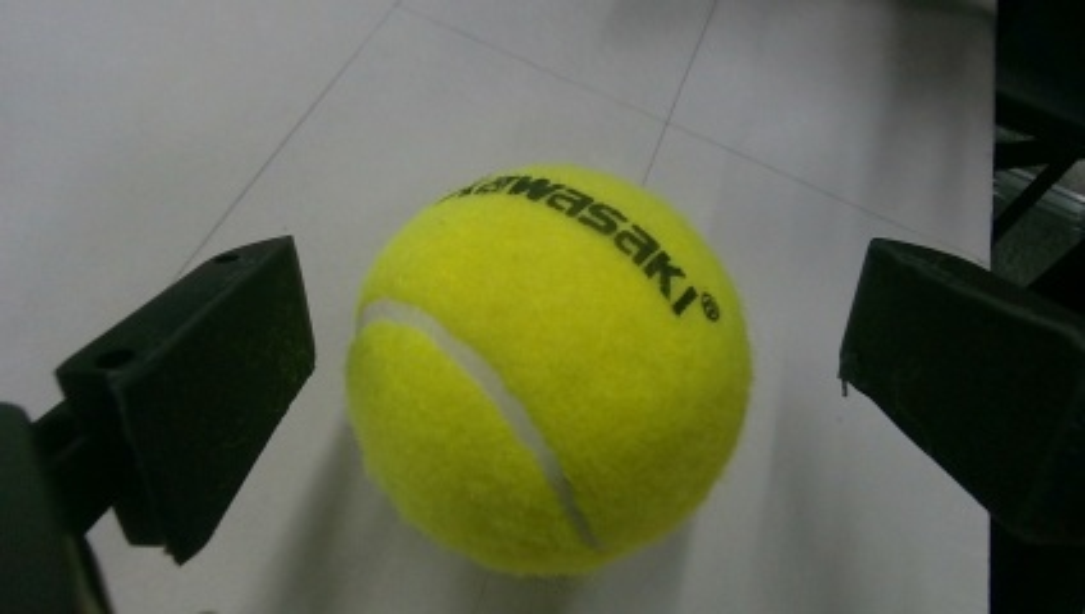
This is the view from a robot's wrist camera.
* **breadth of the ball:** 0.056 m
* **measured depth of the ball:** 0.066 m
